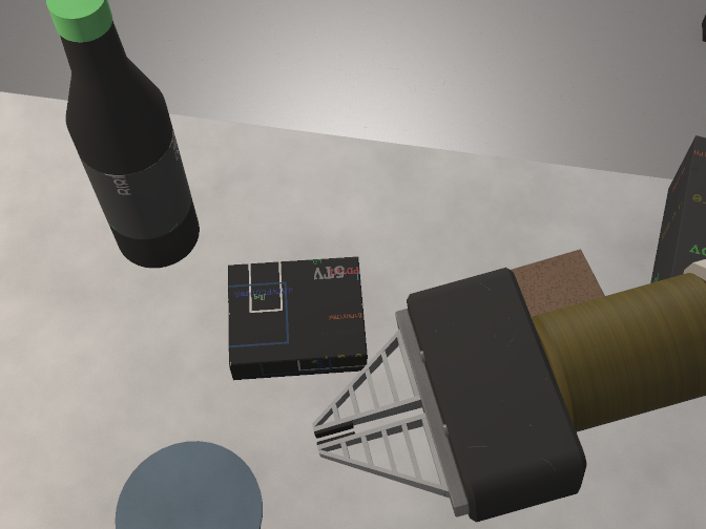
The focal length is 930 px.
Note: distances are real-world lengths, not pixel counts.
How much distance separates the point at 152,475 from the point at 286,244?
0.19 m

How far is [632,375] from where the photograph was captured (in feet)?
1.22

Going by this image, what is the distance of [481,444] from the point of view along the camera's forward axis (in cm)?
36.4

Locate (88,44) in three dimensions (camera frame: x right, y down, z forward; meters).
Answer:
(-0.139, -0.116, 0.492)

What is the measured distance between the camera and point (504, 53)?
76.41 inches

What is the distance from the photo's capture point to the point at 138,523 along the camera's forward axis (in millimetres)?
574

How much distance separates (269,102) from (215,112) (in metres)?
0.11

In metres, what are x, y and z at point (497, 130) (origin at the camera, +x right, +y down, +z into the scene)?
(0.286, -0.265, 1.840)

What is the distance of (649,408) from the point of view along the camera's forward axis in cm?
38.5

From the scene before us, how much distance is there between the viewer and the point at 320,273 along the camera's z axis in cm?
63.5

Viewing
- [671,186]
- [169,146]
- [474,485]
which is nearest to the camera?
[474,485]

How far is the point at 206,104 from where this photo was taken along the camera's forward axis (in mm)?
1874

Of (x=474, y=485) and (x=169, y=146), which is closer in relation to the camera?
(x=474, y=485)

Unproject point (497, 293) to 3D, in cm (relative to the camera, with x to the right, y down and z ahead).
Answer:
(6.2, 1.2, 39.7)

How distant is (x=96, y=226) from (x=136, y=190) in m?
0.12

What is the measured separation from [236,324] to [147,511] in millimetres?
130

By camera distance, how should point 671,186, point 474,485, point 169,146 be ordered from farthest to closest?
point 671,186
point 169,146
point 474,485

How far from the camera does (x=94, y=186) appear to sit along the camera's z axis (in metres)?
0.60

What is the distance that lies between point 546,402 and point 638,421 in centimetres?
26.9

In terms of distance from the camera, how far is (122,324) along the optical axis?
0.65 meters

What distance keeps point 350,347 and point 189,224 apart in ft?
0.48
